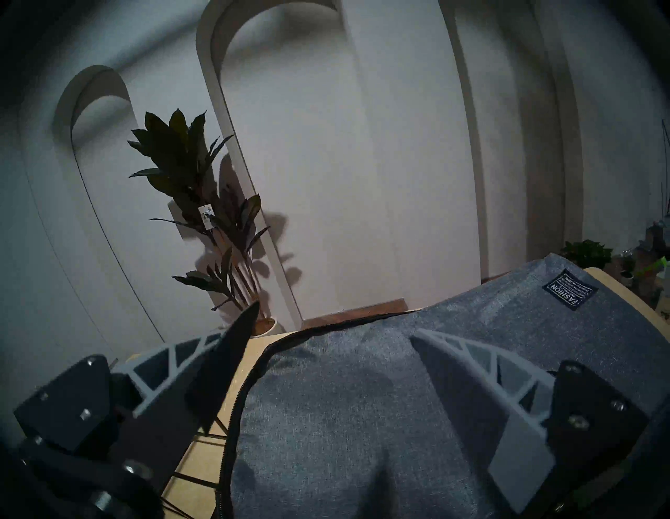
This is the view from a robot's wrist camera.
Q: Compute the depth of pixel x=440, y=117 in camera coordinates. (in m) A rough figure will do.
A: About 1.2 meters
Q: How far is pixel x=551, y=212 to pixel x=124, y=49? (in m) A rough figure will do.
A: About 2.9 meters
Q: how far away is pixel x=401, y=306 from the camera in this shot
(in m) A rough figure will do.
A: About 1.8 meters
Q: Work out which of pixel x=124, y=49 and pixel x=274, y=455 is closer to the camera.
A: Pixel x=274, y=455
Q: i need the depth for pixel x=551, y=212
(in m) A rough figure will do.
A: About 1.6 meters
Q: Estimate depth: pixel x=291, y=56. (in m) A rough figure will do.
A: About 1.3 meters
